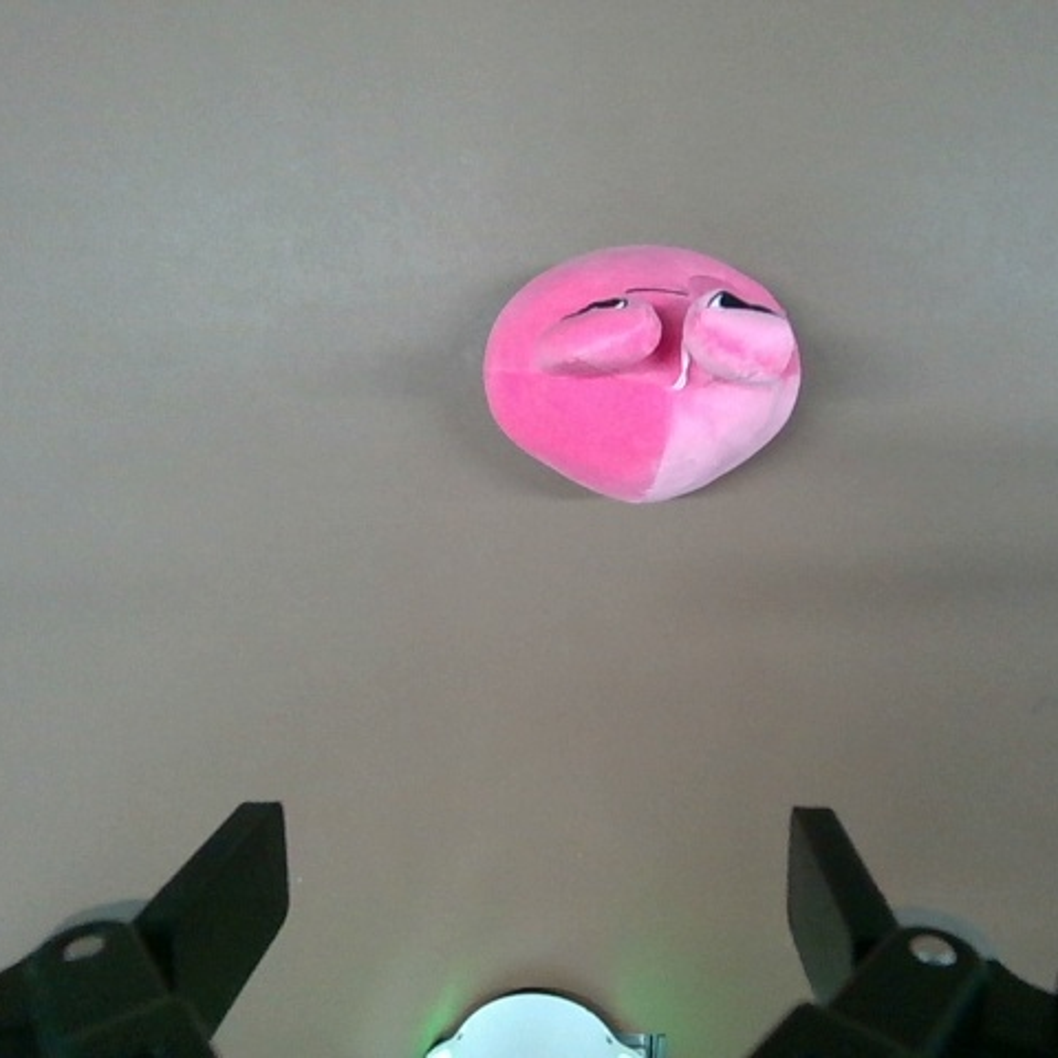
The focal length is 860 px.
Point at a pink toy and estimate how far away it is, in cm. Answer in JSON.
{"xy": [642, 369], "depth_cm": 44.4}
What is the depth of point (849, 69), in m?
0.547
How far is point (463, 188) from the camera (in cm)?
56.8
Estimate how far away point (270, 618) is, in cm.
64.2
